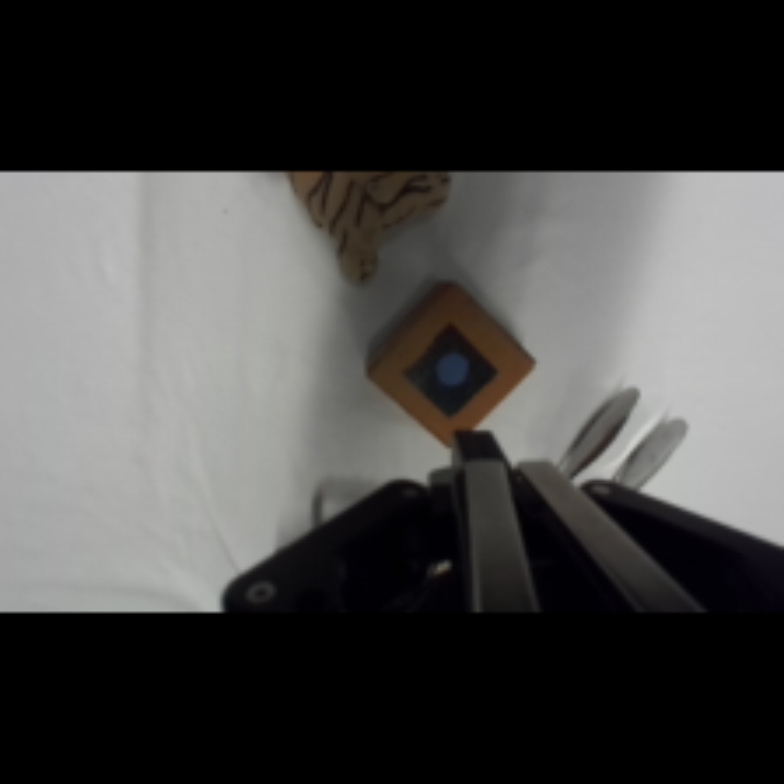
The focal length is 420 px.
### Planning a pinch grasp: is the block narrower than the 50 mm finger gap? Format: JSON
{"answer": false}

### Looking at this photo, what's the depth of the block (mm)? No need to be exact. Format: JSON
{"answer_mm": 304}

